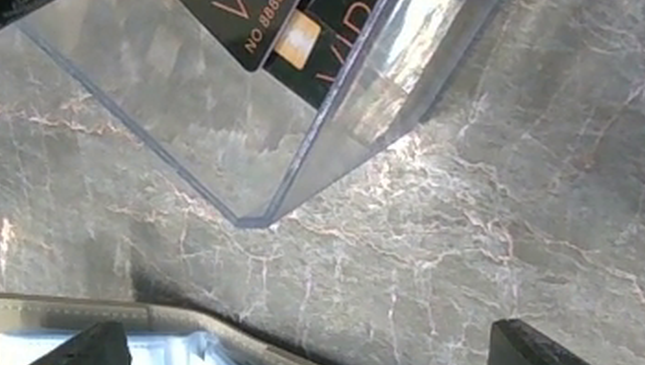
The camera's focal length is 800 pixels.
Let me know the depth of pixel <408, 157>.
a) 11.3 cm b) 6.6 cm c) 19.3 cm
c
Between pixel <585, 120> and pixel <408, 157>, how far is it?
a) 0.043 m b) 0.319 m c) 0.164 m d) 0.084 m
a
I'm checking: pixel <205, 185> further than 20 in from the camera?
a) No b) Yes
a
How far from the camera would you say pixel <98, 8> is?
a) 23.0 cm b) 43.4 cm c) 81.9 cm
a
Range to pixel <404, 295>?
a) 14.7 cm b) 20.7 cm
b
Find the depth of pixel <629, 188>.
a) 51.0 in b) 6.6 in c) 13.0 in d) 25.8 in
b
